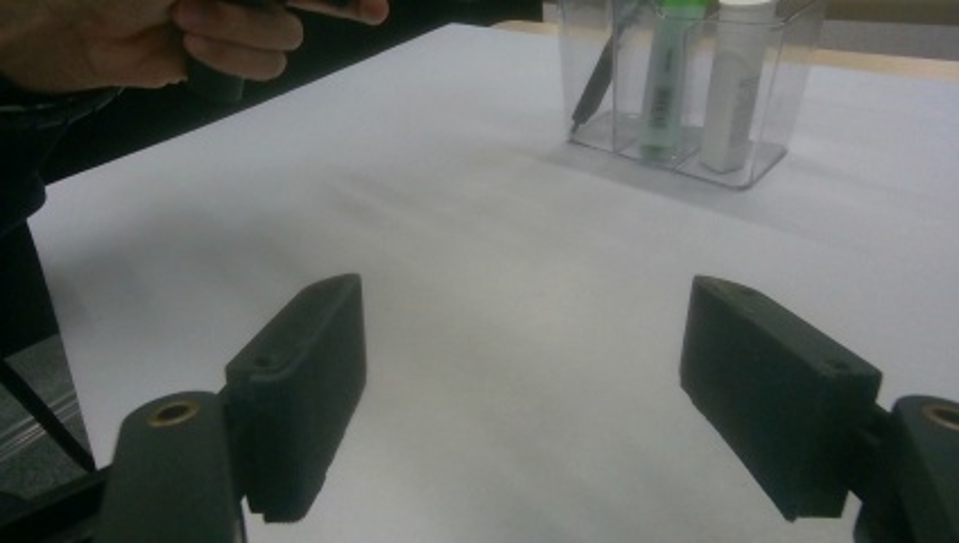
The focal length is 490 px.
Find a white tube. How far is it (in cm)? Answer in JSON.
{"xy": [733, 102], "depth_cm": 24.4}
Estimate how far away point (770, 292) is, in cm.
21.1
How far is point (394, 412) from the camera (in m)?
0.195
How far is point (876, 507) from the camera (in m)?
0.062
